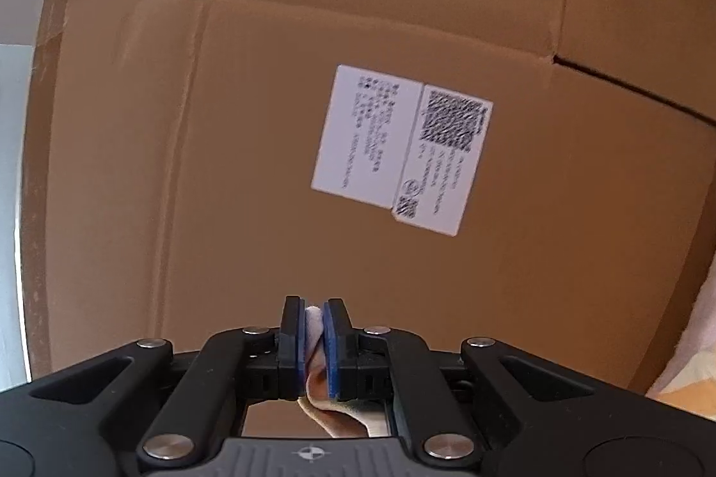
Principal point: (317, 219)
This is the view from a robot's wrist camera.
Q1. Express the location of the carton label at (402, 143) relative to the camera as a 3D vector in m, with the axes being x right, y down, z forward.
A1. [0.047, -0.028, 0.255]

